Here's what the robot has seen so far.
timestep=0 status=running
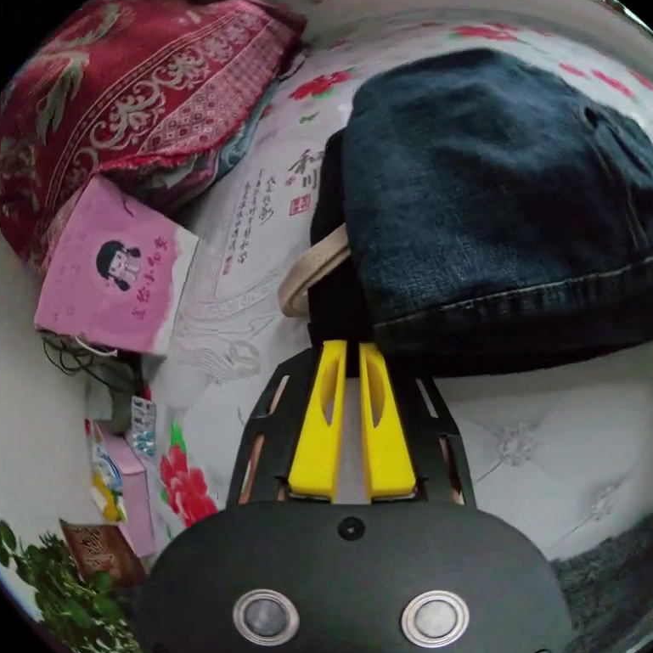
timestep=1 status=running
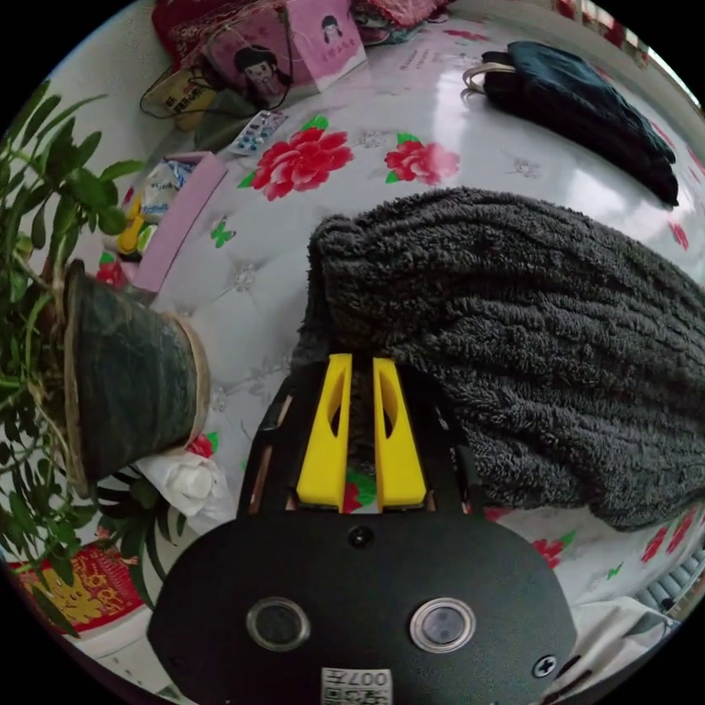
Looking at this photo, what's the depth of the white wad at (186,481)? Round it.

It's about 19 centimetres away.

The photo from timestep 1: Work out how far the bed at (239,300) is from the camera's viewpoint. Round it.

Close to 22 centimetres.

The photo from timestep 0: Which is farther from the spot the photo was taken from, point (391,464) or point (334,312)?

My answer is point (334,312).

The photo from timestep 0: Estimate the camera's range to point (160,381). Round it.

29 centimetres from the camera.

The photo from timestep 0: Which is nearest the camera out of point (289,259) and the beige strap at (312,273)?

Pretty sure it's the beige strap at (312,273).

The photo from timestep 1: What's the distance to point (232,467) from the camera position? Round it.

Maybe 21 centimetres.

